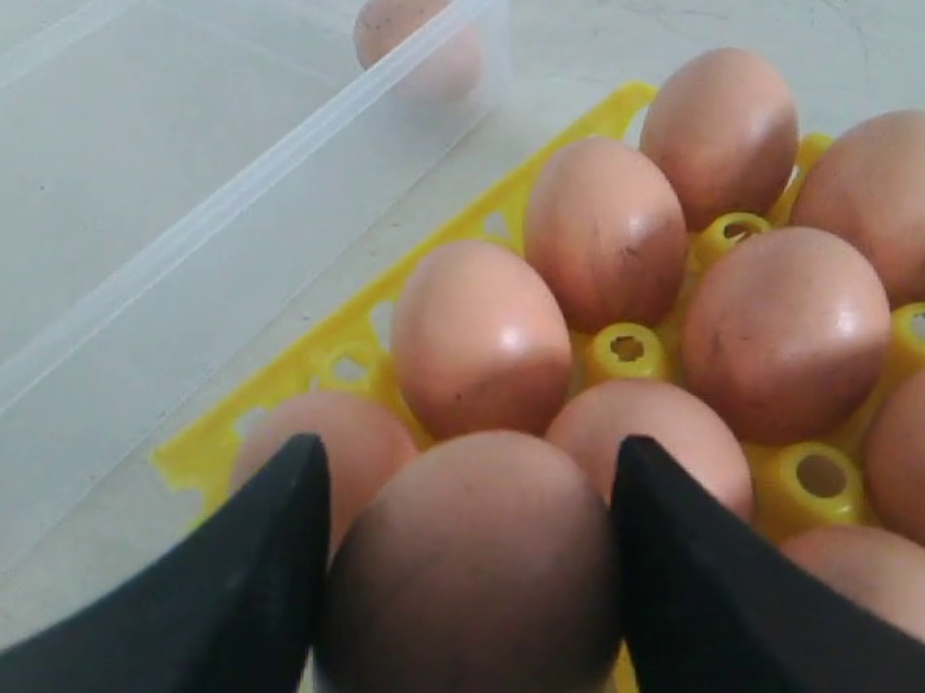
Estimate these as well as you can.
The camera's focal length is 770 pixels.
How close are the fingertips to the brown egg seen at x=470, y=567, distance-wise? roughly 2.9 centimetres
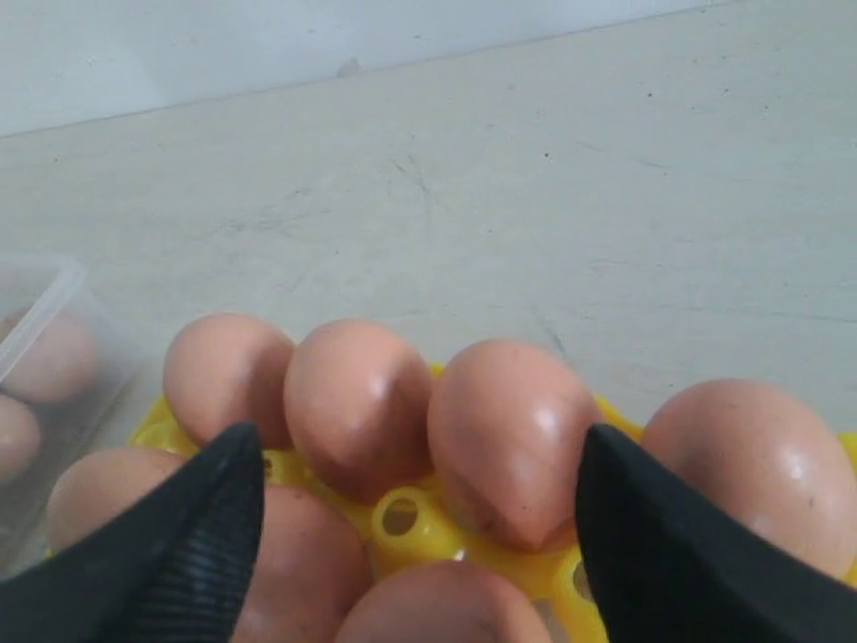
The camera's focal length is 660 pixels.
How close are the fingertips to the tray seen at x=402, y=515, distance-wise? roughly 5.0 centimetres
